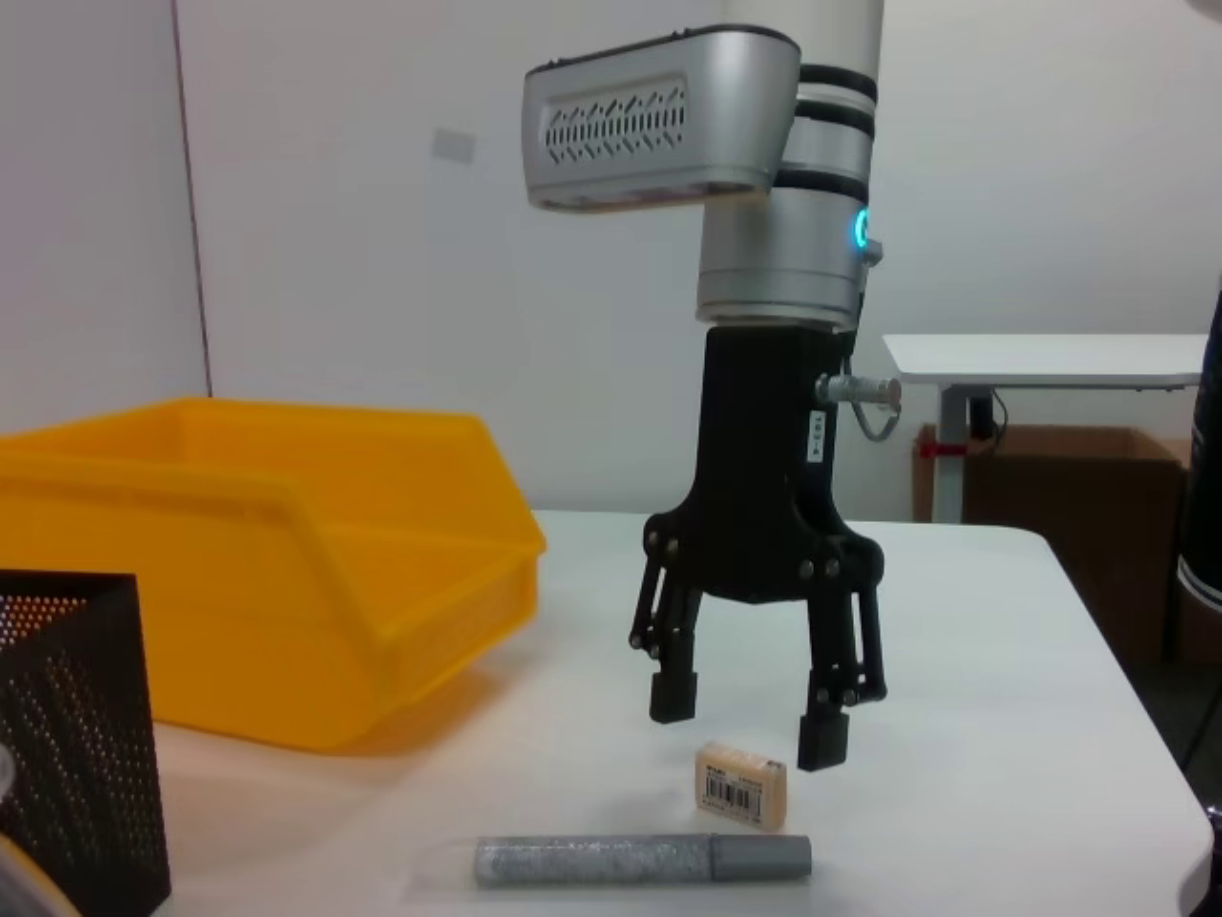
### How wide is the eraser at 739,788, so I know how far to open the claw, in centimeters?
About 3.4 centimeters

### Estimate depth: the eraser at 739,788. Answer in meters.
About 0.415 meters

